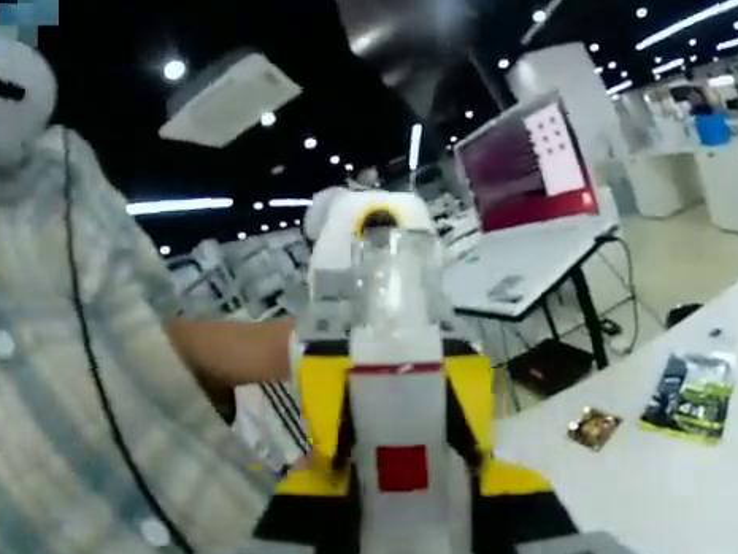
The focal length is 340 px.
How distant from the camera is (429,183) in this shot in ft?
16.06

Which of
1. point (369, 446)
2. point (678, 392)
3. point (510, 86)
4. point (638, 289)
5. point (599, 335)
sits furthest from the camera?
point (510, 86)

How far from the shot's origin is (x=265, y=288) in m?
5.37

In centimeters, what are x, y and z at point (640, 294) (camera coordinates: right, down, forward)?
(173.4, 6.1, 162.2)

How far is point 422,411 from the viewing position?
85 mm

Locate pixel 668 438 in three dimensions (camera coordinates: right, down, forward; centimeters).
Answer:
(31.9, 16.7, 21.5)

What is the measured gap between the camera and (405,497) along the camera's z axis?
0.08 m

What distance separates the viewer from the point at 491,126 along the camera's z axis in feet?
1.89

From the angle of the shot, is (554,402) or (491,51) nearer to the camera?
(554,402)

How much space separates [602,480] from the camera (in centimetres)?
23.3

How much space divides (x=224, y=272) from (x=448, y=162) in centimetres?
394.6

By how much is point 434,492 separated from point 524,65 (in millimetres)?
4987

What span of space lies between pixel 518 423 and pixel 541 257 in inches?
9.59

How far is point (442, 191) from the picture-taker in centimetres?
488.0

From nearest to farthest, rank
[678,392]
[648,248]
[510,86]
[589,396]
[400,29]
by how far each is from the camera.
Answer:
[678,392]
[589,396]
[400,29]
[648,248]
[510,86]

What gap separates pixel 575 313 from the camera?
69.45 inches

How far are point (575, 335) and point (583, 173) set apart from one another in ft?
5.06

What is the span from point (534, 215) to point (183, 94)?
2492 mm

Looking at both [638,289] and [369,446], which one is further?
[638,289]

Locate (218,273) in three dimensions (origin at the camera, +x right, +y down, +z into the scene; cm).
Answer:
(-252.5, -10.7, 516.7)

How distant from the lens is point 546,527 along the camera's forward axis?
53mm

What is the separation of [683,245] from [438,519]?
3.03 meters

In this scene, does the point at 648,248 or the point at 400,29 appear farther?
the point at 648,248
